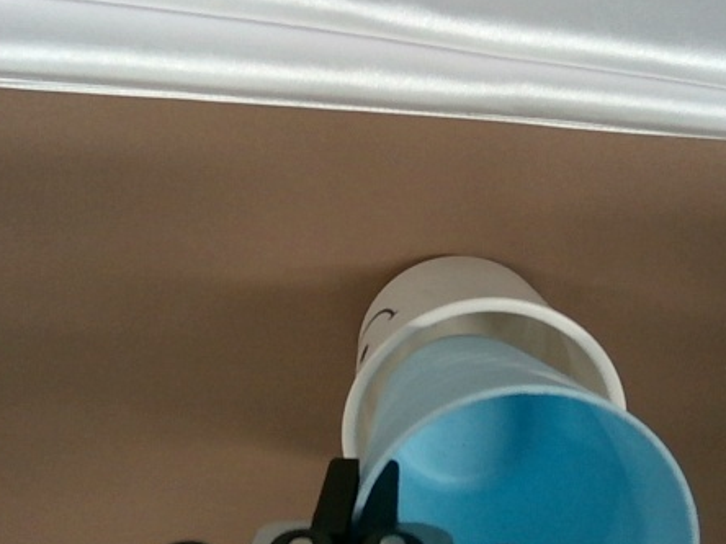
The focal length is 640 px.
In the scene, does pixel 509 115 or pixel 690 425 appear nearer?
pixel 509 115

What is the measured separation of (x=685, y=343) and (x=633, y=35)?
14.1 cm

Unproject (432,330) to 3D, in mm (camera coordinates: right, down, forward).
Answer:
(26, 22, 237)

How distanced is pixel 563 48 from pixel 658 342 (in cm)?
14.0

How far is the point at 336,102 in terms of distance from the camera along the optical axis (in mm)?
262

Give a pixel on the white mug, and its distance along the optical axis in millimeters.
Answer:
(447, 304), 199 millimeters

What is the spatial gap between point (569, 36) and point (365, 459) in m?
0.191

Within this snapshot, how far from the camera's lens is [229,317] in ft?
0.947

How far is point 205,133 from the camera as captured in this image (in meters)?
0.270

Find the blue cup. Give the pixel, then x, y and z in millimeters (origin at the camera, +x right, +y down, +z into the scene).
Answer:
(545,505), at (54, 70, 185)

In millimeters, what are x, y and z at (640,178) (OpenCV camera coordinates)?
(120, -41, 268)

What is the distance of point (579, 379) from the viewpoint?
21.0 cm

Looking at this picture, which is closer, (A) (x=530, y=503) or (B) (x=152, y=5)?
(A) (x=530, y=503)

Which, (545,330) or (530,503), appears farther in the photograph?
(545,330)

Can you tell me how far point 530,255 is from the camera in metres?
0.277

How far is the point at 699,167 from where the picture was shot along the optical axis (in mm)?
266

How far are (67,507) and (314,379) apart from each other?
13.8 centimetres

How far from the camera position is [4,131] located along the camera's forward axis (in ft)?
0.891

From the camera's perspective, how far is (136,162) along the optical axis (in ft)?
0.897
